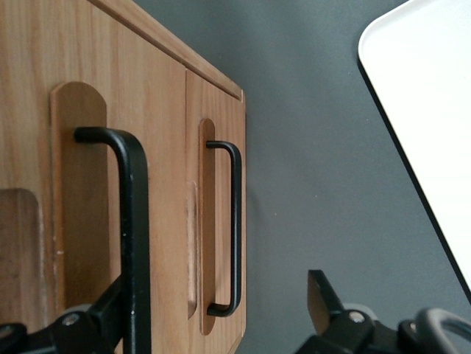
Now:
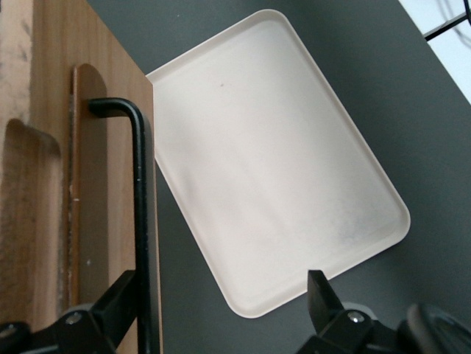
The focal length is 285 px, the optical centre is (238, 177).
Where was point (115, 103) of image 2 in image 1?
moved
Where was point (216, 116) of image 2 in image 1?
out of view
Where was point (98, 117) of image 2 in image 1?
moved
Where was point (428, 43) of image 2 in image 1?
out of view
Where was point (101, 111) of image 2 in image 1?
moved
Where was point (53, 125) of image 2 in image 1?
moved
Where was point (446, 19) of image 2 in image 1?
out of view
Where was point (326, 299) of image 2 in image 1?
on the gripper
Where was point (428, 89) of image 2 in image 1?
out of view
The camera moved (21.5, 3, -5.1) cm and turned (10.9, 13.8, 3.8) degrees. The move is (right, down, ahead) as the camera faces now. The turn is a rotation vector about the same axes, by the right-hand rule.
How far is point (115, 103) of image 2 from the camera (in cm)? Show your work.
In image 1: it moved, so can't triangulate
Estimated depth ≈ 15.9 cm
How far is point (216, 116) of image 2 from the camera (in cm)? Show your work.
In image 1: out of view, so can't triangulate
Estimated depth ≈ 42.4 cm
